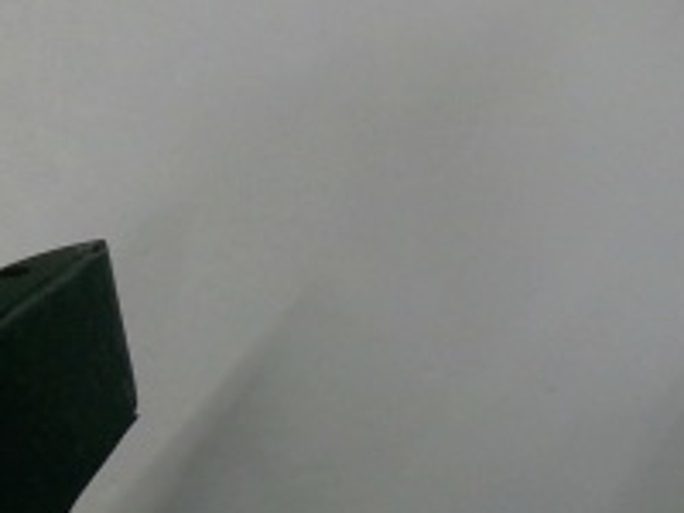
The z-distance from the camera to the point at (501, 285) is 11.5 centimetres.
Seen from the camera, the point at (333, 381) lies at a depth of 11.5 centimetres.
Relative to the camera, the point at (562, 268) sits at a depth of 11.4 centimetres.
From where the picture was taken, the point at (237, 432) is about 11.6 centimetres away.
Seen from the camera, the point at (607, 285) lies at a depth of 11.1 centimetres.
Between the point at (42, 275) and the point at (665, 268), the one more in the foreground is the point at (42, 275).
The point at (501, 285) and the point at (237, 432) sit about 4.7 centimetres from each other.
